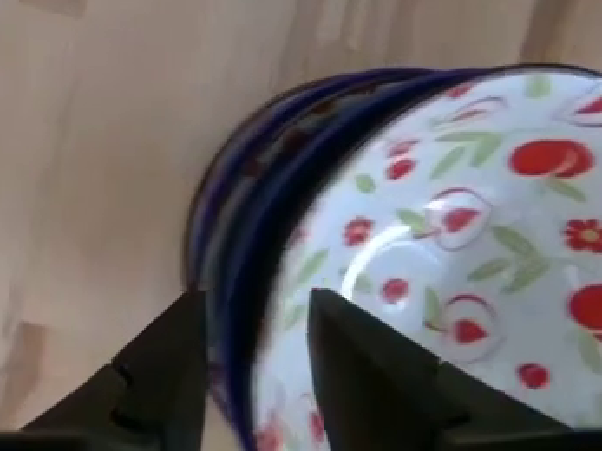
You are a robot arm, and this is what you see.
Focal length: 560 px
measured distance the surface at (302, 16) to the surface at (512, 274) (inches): 5.2
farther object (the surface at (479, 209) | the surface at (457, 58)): surface at (457, 58)
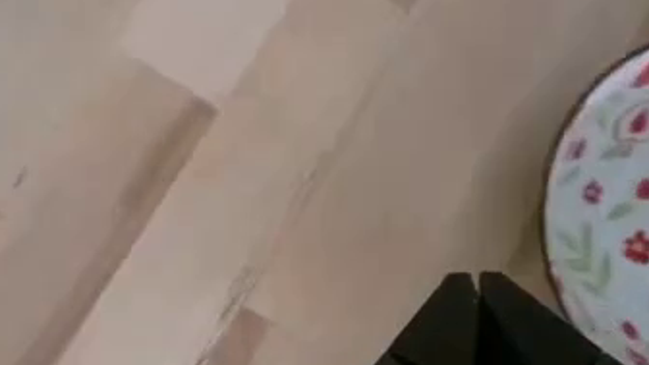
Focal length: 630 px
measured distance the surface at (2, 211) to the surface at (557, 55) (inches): 8.3
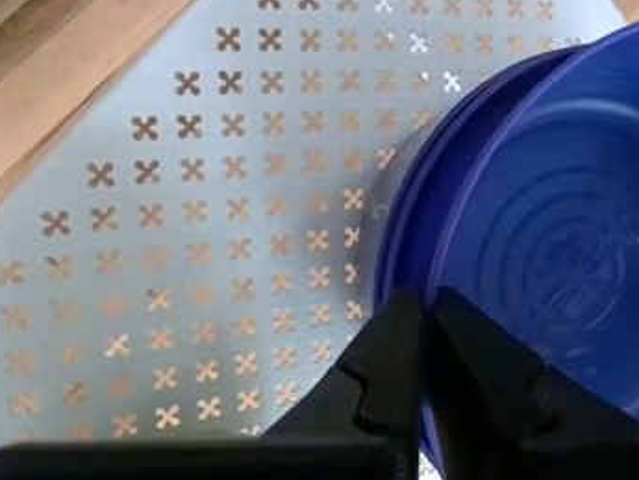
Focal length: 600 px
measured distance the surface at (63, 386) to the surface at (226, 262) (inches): 2.0
